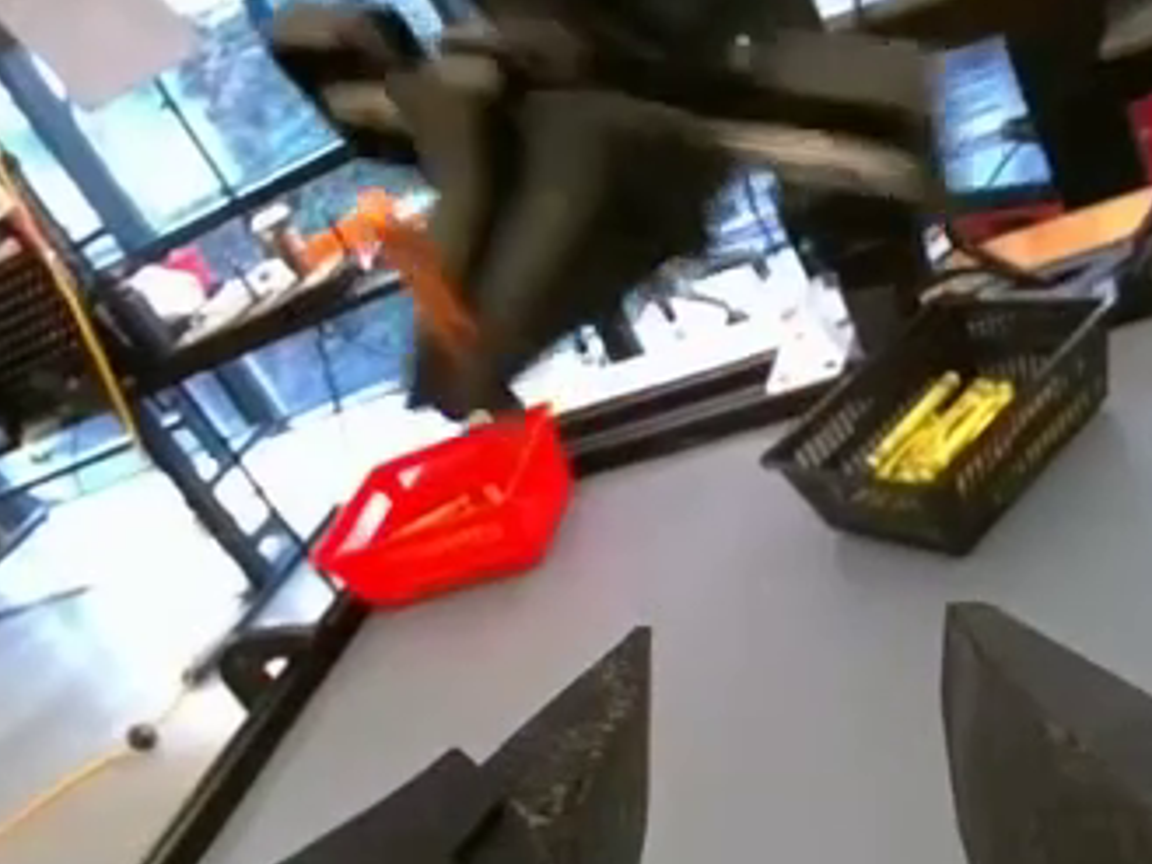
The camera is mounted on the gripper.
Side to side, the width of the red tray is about 0.168 m.
